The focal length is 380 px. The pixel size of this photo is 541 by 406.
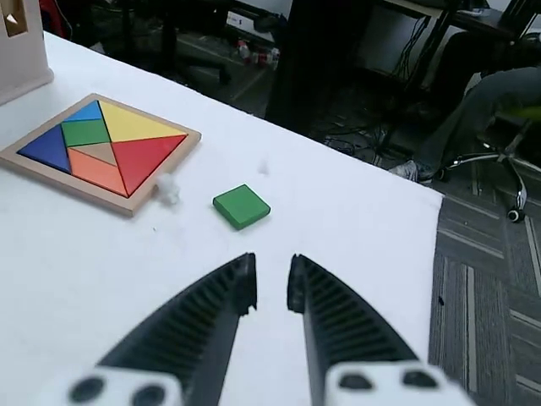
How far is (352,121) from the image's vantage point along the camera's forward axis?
1934 millimetres

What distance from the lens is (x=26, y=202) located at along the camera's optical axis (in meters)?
0.288

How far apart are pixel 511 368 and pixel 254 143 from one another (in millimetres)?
1140

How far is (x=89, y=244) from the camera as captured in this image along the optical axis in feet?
0.905

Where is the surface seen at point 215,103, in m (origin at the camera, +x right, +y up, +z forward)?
(-0.070, 0.114, 0.436)

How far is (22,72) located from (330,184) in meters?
0.315

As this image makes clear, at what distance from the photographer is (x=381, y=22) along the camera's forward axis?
1.960 m

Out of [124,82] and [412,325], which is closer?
[412,325]

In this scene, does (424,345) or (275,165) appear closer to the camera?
(424,345)

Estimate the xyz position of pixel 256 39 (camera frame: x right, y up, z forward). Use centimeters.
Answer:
(-11.4, 89.5, 208.7)

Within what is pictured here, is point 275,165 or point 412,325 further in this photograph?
point 275,165

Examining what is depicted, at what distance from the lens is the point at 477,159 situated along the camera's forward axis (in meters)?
1.807

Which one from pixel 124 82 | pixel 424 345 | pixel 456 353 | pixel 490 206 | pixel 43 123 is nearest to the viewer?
pixel 424 345

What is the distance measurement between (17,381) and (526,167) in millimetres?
2253

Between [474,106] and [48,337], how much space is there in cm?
160.4

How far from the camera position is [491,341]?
116.1 centimetres

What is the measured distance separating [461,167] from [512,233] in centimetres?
41.0

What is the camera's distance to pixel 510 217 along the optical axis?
1.624m

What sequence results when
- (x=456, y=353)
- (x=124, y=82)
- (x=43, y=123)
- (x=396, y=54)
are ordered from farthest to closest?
(x=396, y=54) → (x=456, y=353) → (x=124, y=82) → (x=43, y=123)

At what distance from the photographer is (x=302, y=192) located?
1.187ft

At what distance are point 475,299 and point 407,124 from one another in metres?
1.046

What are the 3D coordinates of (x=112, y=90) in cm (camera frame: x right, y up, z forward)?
(-17.7, 12.1, 41.0)

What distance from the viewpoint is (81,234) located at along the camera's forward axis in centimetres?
28.0
